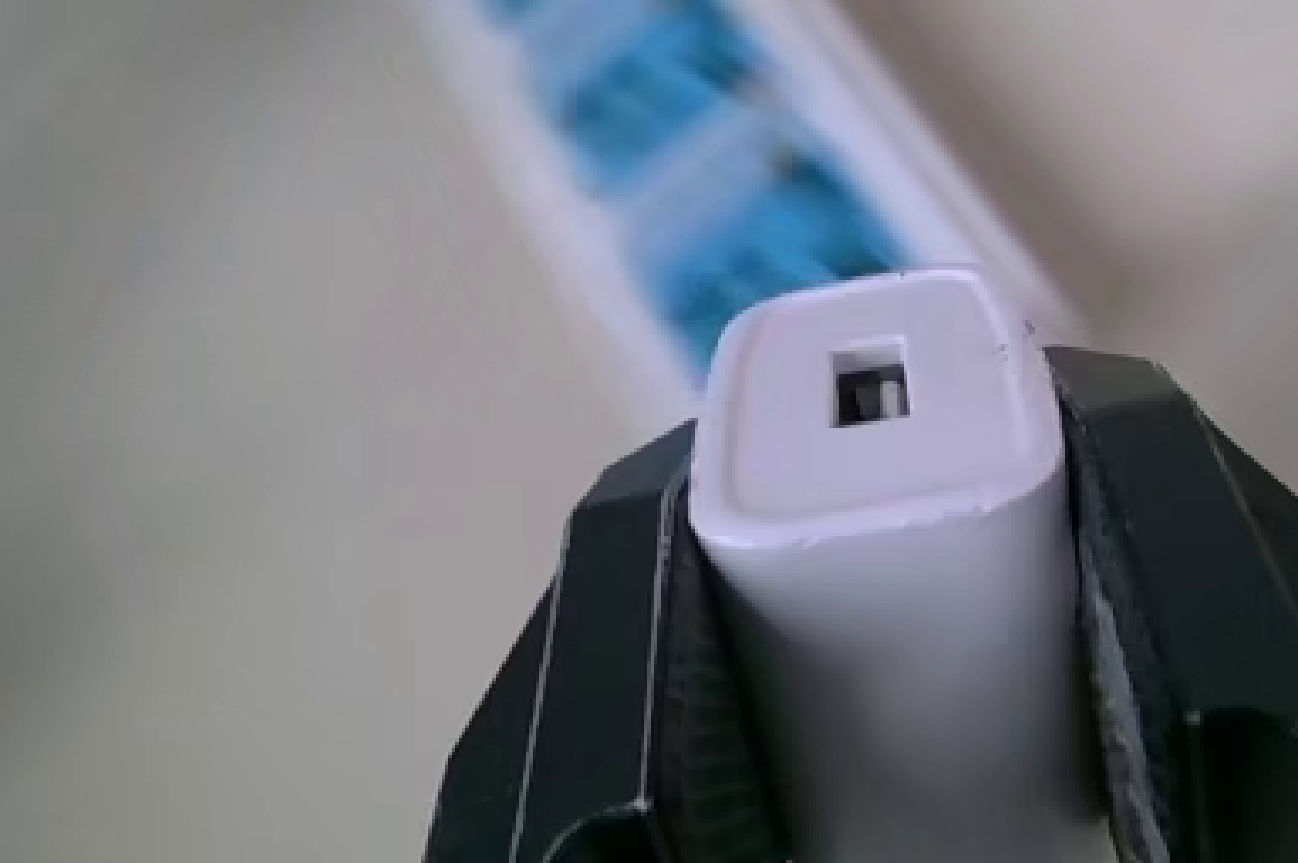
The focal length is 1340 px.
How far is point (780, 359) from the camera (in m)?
0.09
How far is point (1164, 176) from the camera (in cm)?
17.9
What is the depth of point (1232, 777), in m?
0.06
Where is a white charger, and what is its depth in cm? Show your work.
Pixel: (878, 500)
Edges: (755, 700), (1070, 643)
Size in the image = √((1070 − 755)² + (700 − 643)²) = 320 px
True size ≈ 1.9 cm
Depth = focal length × true size ÷ size in the image = 1340 × 1.9 ÷ 320 = 8.0 cm
